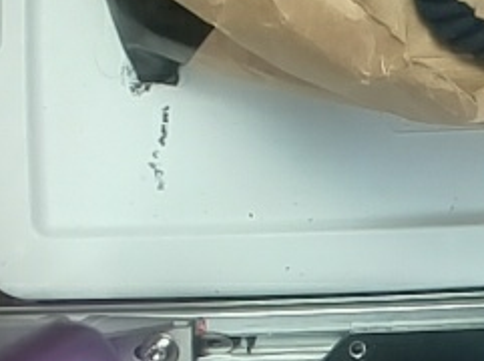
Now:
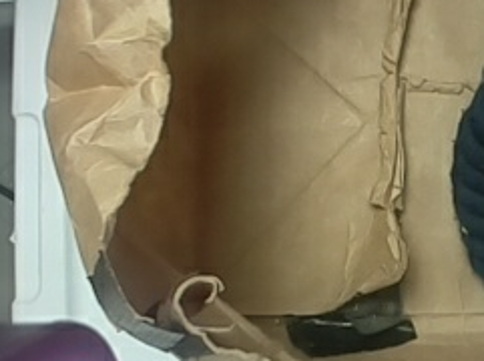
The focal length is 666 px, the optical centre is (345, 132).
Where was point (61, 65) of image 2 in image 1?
out of view
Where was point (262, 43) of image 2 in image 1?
out of view
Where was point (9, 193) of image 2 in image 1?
out of view
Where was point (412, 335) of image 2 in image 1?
hidden
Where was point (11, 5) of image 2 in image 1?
out of view
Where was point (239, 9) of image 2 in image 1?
out of view
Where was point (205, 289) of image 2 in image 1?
out of view
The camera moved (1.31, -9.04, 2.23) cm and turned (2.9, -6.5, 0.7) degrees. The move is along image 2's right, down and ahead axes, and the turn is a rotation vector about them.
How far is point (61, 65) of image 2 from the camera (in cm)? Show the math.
Match in image 1: out of view, so can't triangulate
Estimated depth ≈ 18.3 cm
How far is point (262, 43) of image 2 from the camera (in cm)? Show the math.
Match in image 1: out of view, so can't triangulate
Estimated depth ≈ 28.2 cm
